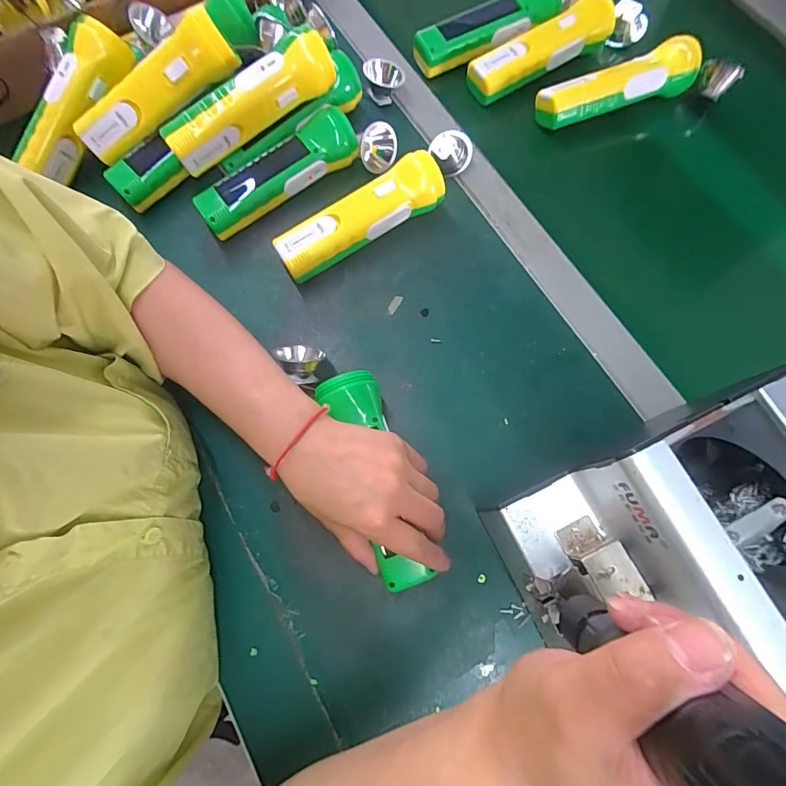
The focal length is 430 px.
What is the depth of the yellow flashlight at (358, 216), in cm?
39.6
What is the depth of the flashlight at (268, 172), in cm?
41.4
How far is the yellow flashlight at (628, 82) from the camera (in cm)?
44.6
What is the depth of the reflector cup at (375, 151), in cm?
42.8
